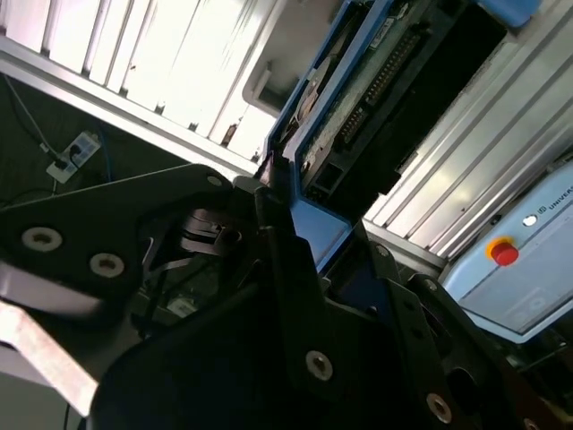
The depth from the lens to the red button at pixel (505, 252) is 43.9 cm.
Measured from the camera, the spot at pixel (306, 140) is 15.5 cm away.
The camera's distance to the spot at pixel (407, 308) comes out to 9.8 cm.
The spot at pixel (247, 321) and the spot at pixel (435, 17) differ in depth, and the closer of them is the spot at pixel (247, 321).
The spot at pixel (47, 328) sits 6.3 cm from the camera.
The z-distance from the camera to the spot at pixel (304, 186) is 13.3 cm.
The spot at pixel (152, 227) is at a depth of 9.2 cm.
